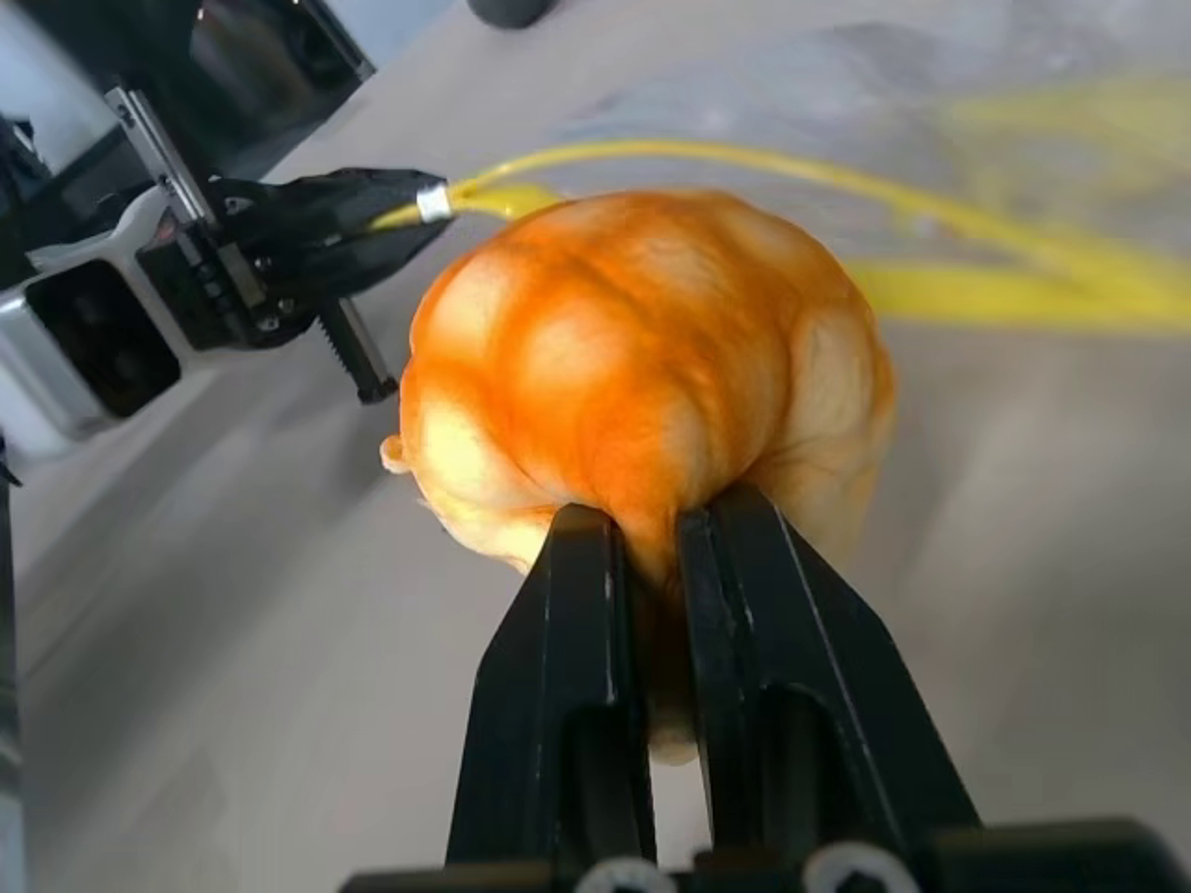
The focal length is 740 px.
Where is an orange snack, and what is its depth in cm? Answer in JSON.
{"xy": [644, 371], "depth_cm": 7.7}
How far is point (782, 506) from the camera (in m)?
0.093
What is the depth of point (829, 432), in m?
0.094
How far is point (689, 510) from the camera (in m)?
0.077
